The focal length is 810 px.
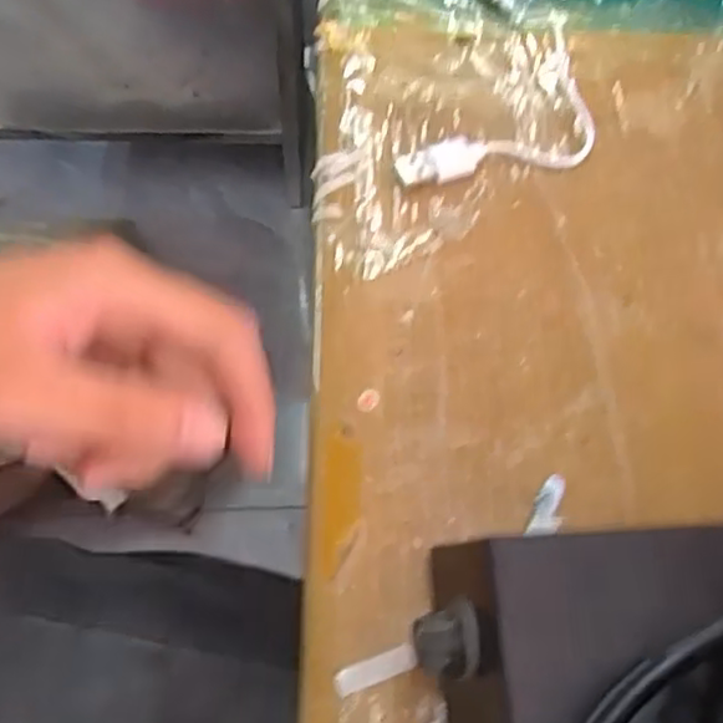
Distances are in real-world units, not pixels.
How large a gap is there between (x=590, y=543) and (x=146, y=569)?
0.992 ft

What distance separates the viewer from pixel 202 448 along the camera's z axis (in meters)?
0.221

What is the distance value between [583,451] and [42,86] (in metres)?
1.472

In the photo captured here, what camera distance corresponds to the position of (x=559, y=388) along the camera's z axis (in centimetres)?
25.5

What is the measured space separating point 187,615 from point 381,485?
194mm

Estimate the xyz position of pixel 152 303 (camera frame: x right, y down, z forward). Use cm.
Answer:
(-5.7, -1.6, 22.5)

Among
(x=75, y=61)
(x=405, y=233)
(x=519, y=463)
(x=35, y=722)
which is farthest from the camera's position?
(x=75, y=61)

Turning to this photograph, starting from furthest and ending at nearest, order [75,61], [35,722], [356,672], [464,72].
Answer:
[75,61], [35,722], [464,72], [356,672]

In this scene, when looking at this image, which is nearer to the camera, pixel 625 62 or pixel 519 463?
pixel 519 463

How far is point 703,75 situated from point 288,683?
312 millimetres

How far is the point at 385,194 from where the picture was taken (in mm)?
292

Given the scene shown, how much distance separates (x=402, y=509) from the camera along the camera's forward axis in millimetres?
238

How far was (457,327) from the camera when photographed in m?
0.266

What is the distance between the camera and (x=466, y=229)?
282mm

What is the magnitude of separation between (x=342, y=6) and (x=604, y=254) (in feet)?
0.520

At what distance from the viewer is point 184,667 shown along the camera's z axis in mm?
367

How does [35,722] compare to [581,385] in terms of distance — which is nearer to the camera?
[581,385]

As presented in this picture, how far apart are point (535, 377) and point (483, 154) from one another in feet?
0.295

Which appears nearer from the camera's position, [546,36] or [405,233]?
[405,233]

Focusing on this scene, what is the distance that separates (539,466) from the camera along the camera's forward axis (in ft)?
0.803

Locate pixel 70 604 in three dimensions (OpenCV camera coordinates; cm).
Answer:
(-13.7, 11.4, 39.9)

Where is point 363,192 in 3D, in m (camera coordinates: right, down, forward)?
(0.001, -0.062, 0.293)

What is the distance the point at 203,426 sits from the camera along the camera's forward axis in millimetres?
218
